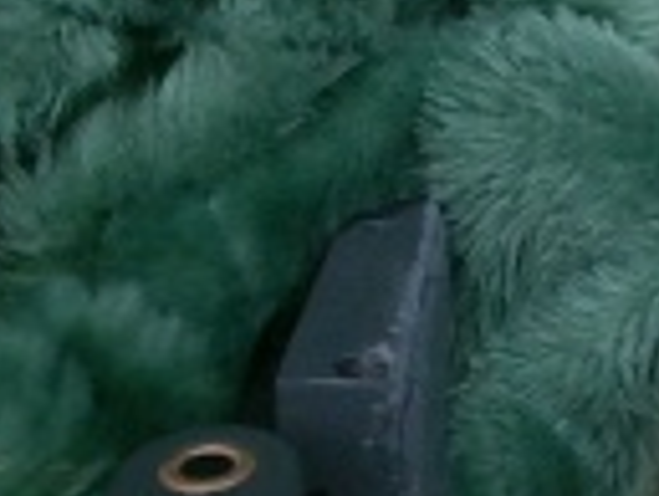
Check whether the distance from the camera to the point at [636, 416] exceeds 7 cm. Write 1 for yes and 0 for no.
1
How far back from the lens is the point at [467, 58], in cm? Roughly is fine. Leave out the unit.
11
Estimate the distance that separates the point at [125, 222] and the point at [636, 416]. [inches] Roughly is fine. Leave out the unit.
2
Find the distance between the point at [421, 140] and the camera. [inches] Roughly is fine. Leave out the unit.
4
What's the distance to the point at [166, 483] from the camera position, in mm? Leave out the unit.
70
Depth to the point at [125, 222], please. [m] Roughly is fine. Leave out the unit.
0.10
